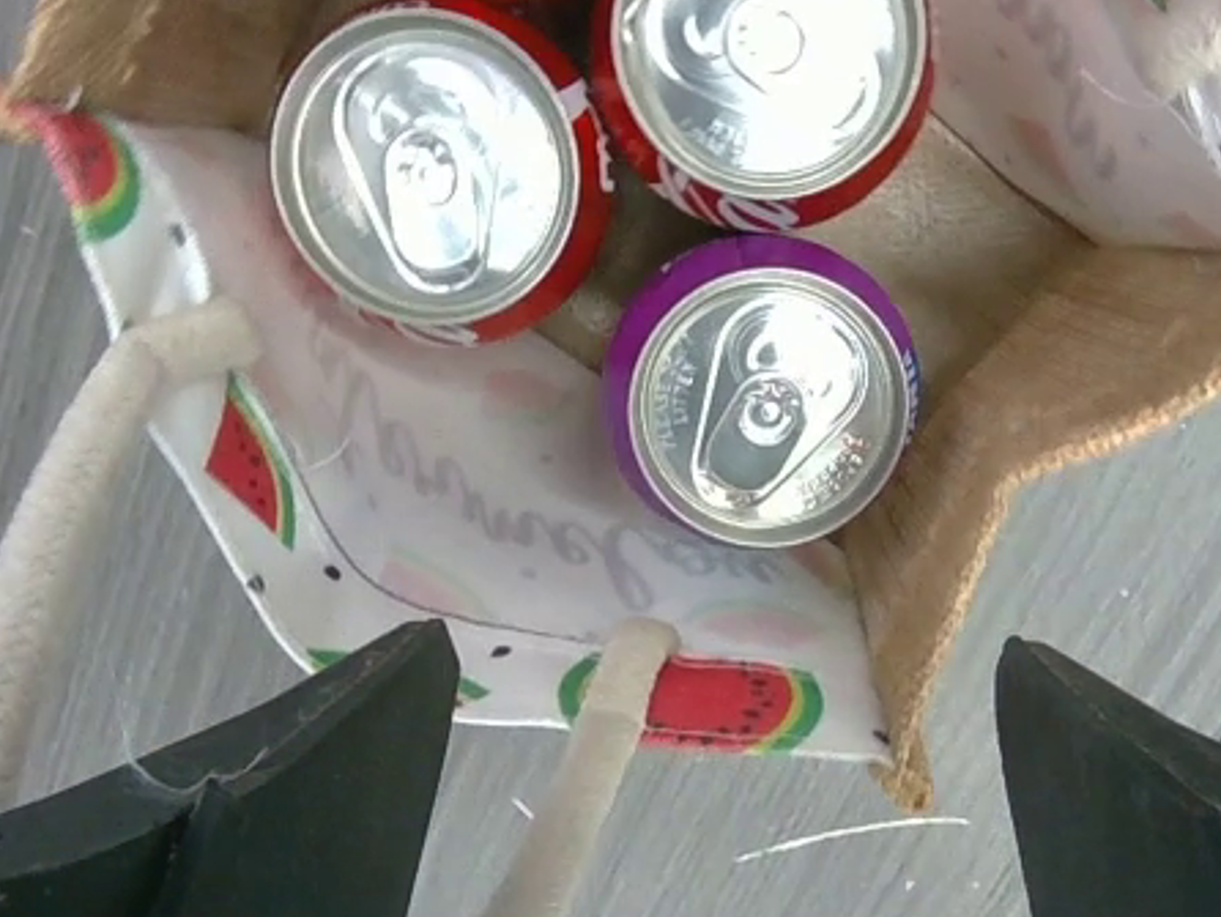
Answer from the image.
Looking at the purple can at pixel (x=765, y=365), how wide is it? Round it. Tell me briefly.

Close to 0.06 m.

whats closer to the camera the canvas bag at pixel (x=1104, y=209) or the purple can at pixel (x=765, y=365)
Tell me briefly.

The purple can is nearer.

